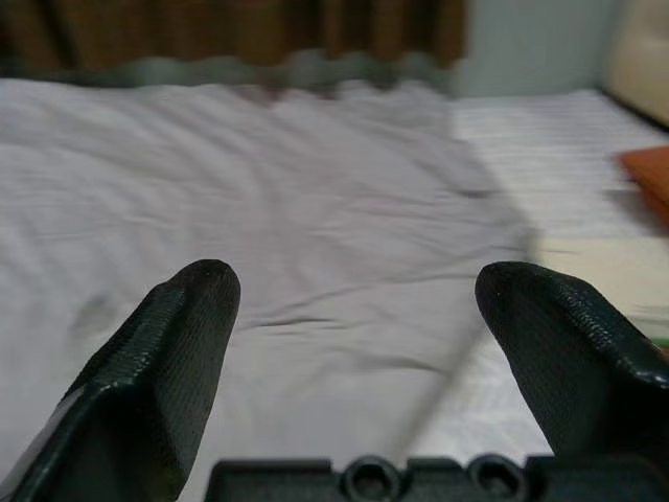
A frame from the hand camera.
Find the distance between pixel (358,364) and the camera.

Approximately 397 mm

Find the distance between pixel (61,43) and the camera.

Approximately 980 mm

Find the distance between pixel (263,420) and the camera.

Approximately 357 mm

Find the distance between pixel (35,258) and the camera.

Approximately 561 mm

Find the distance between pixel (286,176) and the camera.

Approximately 754 mm

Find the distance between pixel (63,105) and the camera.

Approximately 959 mm

